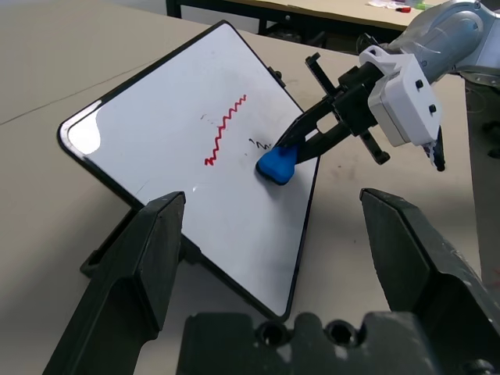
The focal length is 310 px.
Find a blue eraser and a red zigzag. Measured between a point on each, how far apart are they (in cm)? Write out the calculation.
Blue eraser: pixel (275, 166), depth ≈ 16.0 cm
Red zigzag: pixel (238, 103), depth ≈ 17.6 cm
Gap in the image plane ≈ 4.2 cm
Depth gap = 17.6 - 16.0 = 1.6 cm
Total distance = sqrt(gap in the image plane^2 + depth gap^2) = sqrt(4.2^2 + 1.6^2) = 4.5 cm
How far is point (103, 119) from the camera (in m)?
0.11
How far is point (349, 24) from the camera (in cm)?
67.2
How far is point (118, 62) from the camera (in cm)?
33.5
